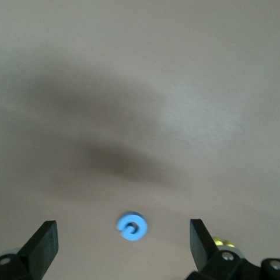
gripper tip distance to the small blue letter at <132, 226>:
0.101 meters
